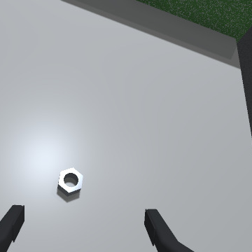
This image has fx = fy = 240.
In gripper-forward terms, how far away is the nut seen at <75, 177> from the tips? 19.8 centimetres
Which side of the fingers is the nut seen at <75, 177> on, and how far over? Left: 1.8 centimetres
